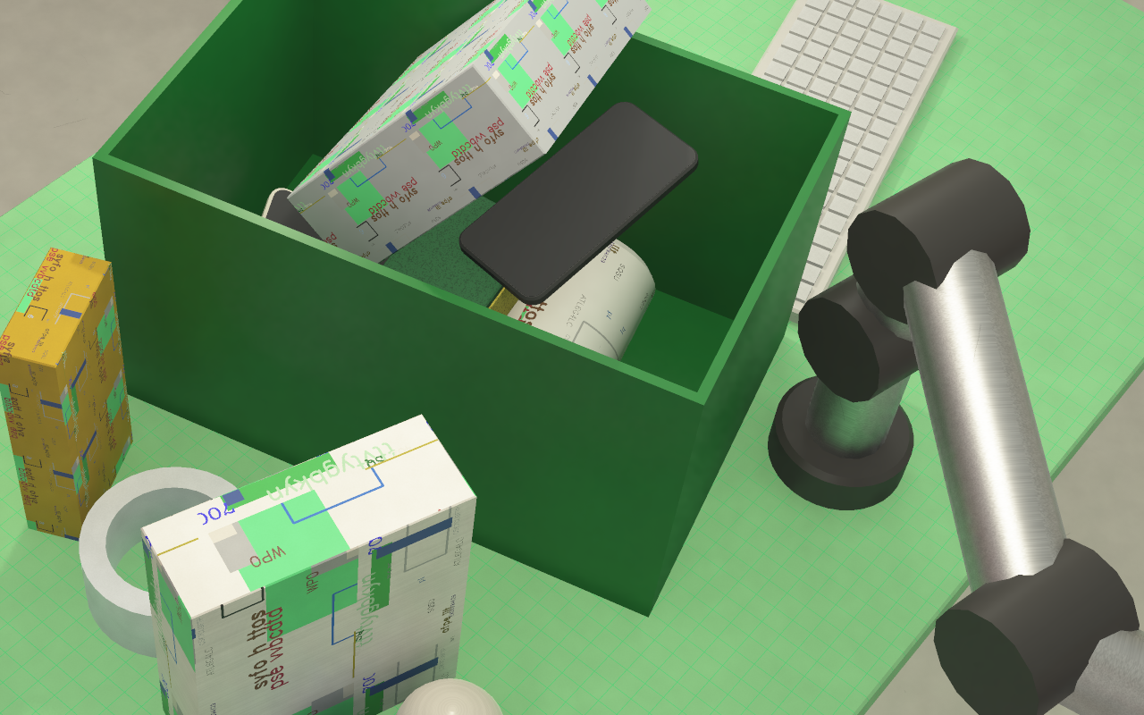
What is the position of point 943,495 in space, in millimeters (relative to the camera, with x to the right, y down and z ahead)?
(250, 93, 1289)

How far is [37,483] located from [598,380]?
14.03 inches

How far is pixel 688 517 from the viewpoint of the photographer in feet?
3.94

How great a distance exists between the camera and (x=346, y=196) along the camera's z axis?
110.6 cm

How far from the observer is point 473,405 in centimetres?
112.0

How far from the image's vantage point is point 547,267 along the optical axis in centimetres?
115.5

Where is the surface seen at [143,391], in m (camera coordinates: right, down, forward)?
(-0.281, 0.022, 1.259)

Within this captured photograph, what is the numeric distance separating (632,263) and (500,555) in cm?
20.4

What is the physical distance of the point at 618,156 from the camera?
1192mm

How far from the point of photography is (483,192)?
107.4 cm

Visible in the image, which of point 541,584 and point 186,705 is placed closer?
point 186,705

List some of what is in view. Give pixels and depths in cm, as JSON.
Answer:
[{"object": "box", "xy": [65, 391], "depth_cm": 108.6}]

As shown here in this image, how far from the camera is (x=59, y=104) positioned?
2.55 meters

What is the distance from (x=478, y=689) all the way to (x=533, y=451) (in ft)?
0.47

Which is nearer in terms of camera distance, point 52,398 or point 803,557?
point 52,398

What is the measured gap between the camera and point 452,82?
104.1 centimetres

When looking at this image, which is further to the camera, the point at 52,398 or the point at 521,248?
the point at 521,248

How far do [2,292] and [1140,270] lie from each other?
0.83 m
